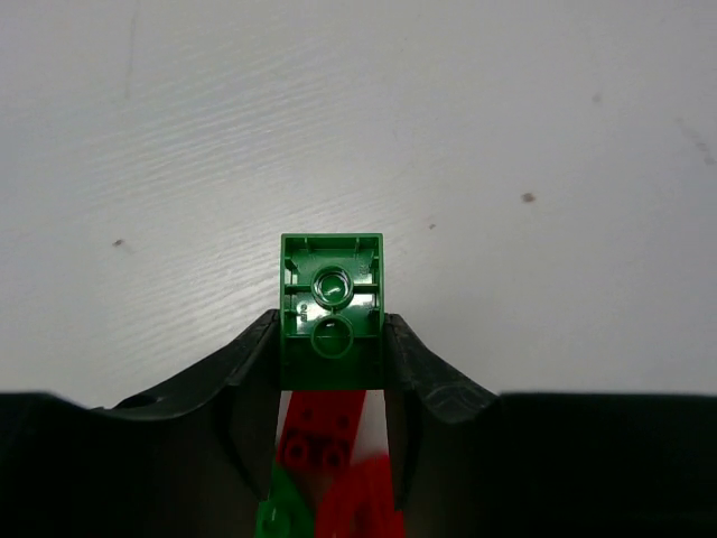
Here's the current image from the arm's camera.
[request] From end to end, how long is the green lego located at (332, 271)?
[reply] 5.0 cm.
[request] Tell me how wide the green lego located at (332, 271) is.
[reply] 3.3 cm.
